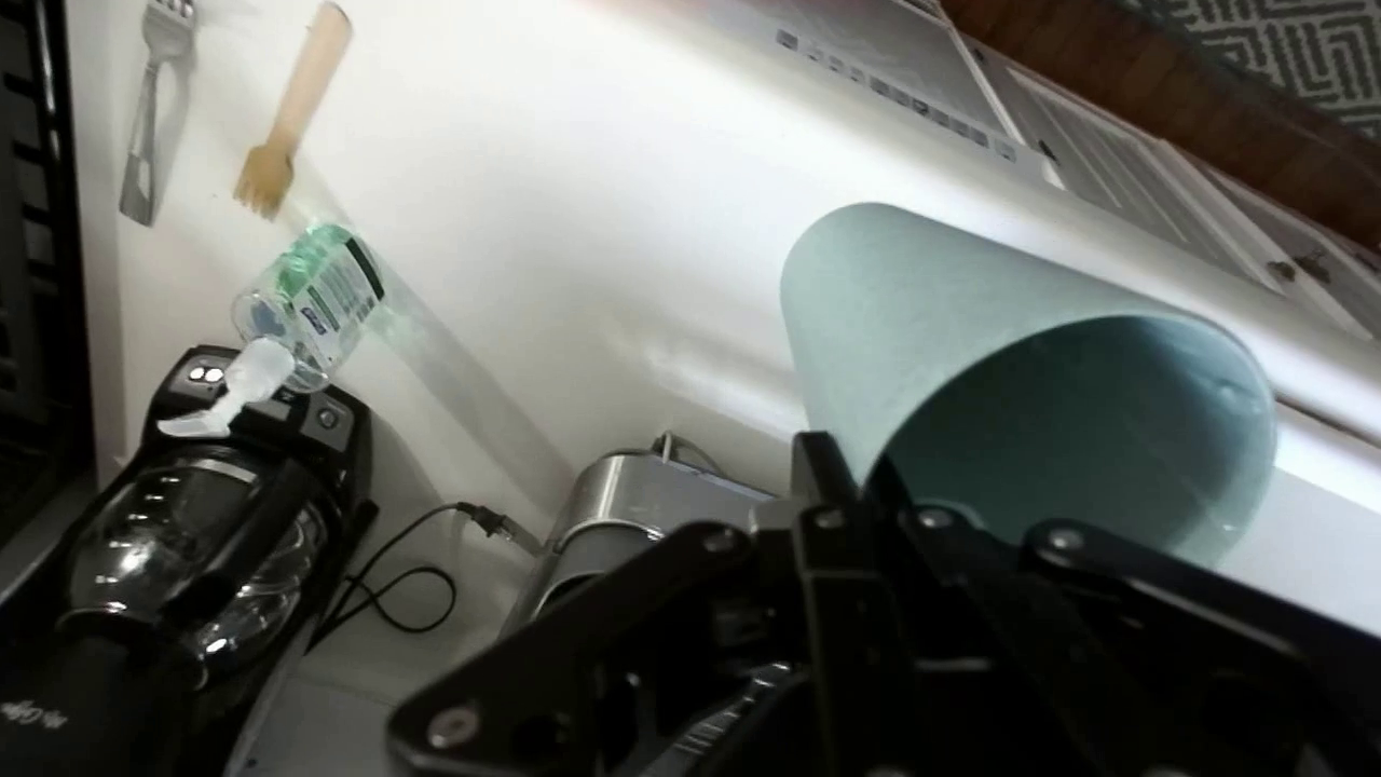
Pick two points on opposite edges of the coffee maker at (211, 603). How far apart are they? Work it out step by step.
Physical size: about 18.1 cm
Edges: (70, 527), (302, 653)
Size in the image = sqrt((302 - 70)^2 + (653 - 527)^2) = 264 px
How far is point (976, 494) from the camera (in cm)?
23.4
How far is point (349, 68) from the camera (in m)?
0.474
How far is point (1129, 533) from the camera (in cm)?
19.6
